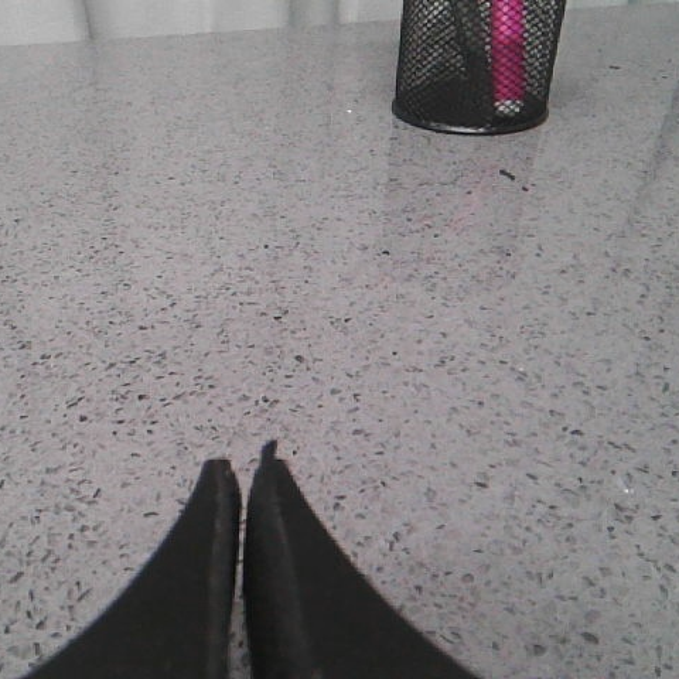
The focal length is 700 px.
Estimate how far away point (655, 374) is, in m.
0.203
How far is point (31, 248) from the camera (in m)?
0.279
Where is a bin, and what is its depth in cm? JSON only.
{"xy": [480, 72], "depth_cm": 34.7}
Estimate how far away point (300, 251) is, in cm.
26.9
